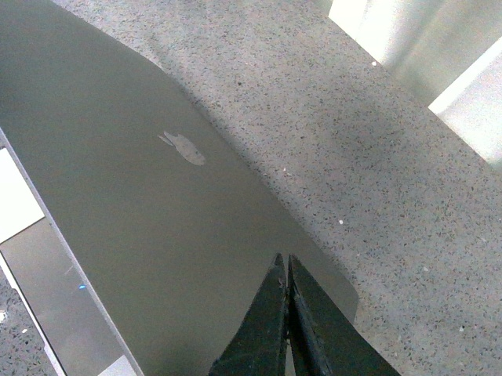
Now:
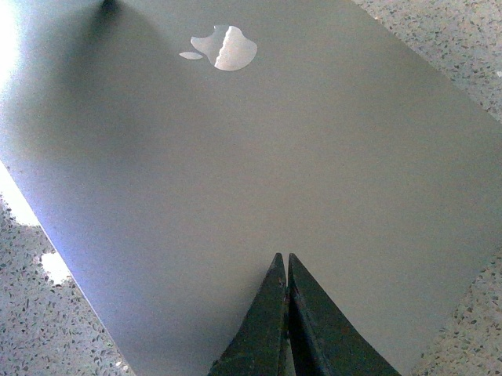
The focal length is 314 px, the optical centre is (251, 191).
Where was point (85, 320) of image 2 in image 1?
out of view
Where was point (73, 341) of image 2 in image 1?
out of view
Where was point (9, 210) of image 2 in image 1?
out of view
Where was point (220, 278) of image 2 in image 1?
out of view
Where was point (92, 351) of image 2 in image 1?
out of view
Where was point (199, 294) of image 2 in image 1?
out of view
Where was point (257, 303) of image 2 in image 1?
on the gripper
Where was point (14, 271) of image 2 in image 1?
out of view
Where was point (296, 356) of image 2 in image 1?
on the gripper
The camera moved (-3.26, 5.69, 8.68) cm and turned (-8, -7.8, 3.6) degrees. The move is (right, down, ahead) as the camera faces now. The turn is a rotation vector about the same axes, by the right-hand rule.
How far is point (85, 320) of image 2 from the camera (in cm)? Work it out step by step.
Same point in image 1: out of view, so can't triangulate
Depth by eye ≈ 16.8 cm
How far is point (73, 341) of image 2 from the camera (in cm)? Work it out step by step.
Same point in image 1: out of view, so can't triangulate
Depth by eye ≈ 16.7 cm
